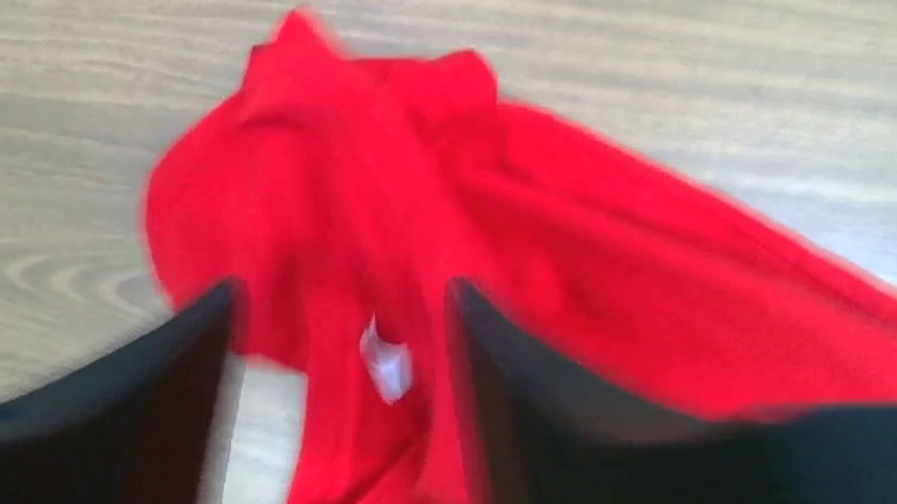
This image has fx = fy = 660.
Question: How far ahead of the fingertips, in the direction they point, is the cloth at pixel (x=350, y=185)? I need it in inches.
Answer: About 3.3 in, forward only.

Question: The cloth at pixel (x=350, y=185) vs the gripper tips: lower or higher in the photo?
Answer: The cloth at pixel (x=350, y=185) is higher in the photo.

